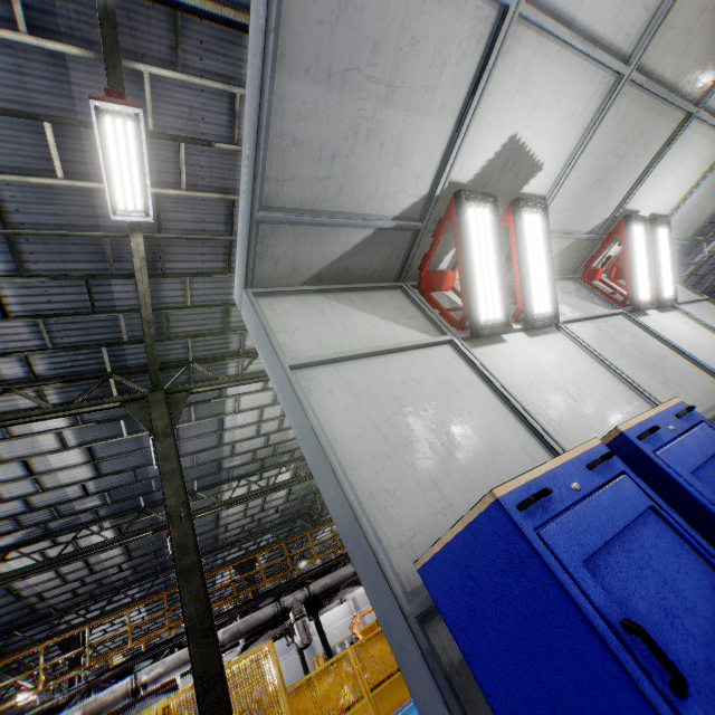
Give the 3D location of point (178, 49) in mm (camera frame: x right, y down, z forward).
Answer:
(-2849, -4890, 5680)

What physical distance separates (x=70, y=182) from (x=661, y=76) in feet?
28.9

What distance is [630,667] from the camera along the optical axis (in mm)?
1030

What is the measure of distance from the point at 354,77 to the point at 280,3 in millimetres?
671

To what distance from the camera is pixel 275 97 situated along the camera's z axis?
259cm

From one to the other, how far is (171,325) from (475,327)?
26.2ft

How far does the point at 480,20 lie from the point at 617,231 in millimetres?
4723

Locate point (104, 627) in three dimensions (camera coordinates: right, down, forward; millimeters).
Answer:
(-14698, 15672, 20766)

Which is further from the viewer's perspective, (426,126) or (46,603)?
(46,603)

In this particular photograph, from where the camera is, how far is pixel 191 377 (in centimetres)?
1055

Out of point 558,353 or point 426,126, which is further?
point 558,353

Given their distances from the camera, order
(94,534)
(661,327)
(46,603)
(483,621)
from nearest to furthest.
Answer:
(483,621) < (661,327) < (94,534) < (46,603)

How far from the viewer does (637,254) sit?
602cm

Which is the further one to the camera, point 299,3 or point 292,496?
point 292,496

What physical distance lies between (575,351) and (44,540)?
55.9 feet

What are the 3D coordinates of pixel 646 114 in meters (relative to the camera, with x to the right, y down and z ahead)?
(3.70, -3.11, 4.57)

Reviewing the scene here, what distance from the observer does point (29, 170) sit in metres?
5.89

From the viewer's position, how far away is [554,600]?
119 cm

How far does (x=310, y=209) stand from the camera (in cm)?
331

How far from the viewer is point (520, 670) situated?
1.36 meters

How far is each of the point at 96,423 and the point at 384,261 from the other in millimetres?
10141

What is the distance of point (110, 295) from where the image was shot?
311 inches

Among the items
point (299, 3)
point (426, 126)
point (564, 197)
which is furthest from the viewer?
point (564, 197)
